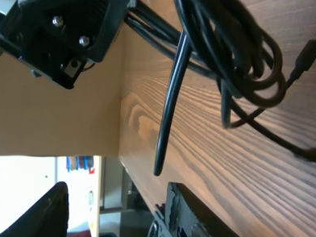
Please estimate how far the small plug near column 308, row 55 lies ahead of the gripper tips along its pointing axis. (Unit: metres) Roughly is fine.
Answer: 0.13
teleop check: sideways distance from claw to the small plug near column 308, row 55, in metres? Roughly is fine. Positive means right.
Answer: 0.15
